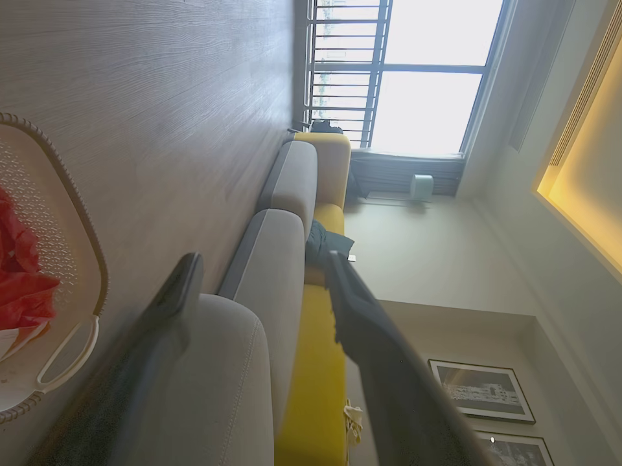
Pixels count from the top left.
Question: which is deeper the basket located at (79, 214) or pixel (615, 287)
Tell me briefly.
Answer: My answer is pixel (615, 287).

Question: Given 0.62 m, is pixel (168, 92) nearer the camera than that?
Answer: No.

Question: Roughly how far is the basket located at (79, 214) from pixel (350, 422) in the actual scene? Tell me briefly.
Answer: Estimated: 1.65 m.

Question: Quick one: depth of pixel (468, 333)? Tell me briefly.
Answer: Pixel (468, 333) sits about 2.72 m away.

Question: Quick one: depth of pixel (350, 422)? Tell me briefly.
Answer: About 1.62 m.

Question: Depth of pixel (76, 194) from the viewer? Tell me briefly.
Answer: Estimated at 0.36 m.

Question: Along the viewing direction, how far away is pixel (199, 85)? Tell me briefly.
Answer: I'd estimate 1.03 m.

